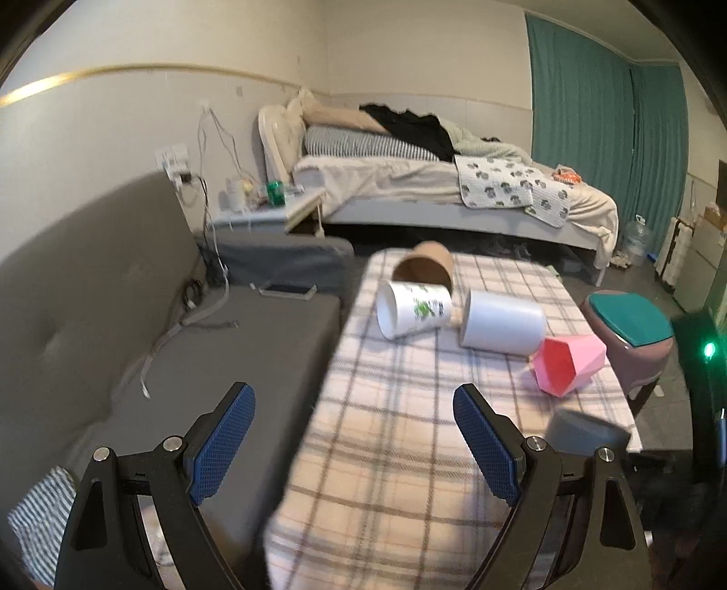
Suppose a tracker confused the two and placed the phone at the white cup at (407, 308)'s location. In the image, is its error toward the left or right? Right
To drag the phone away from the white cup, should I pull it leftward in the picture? Yes
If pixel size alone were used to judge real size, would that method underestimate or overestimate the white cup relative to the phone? Overestimate
